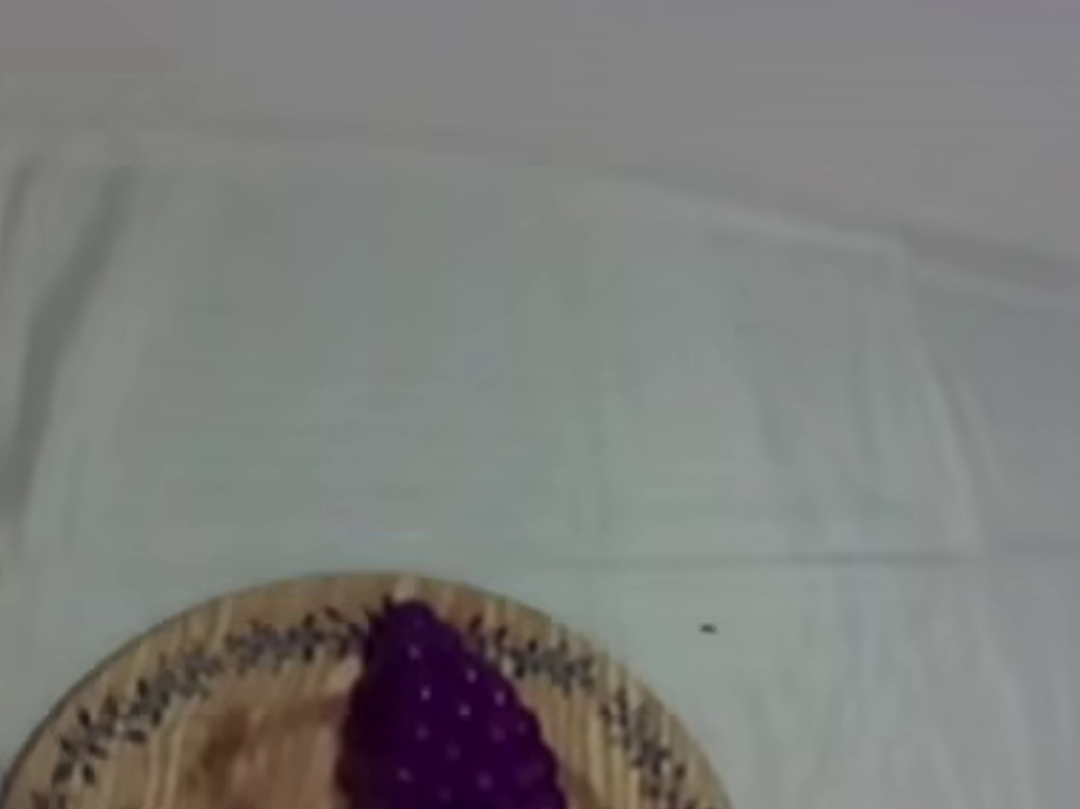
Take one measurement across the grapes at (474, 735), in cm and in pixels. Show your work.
Physical span ≈ 9.0 cm
Edge pixels: (348, 710), (553, 751)
Span in pixels = √((553 − 348)² + (751 − 710)²) = 209 px
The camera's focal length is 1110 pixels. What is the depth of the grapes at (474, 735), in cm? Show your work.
Depth = focal length × physical span / span in pixels = 1110 × 9.0 / 209 = 47.8 cm
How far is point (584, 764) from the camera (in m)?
0.475
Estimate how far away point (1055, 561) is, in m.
0.592
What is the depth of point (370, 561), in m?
0.503
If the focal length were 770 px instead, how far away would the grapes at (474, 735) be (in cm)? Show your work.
Depth = focal length × physical span / span in pixels = 770 × 9.0 / 209 = 33.2 cm
